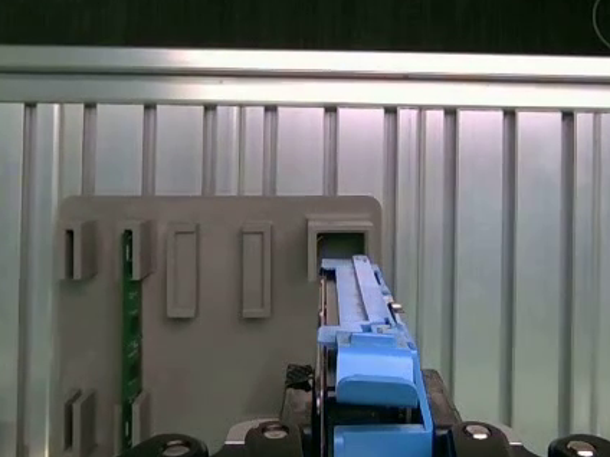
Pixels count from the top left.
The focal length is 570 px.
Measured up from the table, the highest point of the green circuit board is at 3.0 centimetres.
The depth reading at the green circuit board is 34.8 centimetres.
